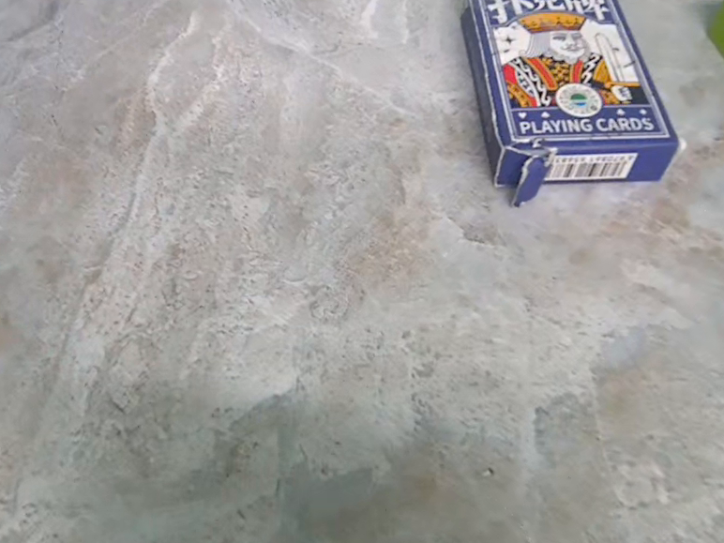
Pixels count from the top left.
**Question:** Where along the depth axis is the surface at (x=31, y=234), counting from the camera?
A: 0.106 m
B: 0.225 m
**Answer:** B

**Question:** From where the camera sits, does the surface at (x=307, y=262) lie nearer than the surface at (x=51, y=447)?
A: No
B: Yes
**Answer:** A

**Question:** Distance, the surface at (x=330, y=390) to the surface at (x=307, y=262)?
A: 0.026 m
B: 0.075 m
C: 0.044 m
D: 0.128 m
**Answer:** C

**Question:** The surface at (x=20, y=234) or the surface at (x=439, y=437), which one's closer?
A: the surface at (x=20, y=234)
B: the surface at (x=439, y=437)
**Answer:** B

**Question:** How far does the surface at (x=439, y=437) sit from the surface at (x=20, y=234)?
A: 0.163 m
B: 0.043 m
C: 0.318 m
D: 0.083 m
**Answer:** A

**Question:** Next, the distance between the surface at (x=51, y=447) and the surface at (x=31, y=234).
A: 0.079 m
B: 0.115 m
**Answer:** A

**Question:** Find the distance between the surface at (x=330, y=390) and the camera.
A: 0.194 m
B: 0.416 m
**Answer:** A

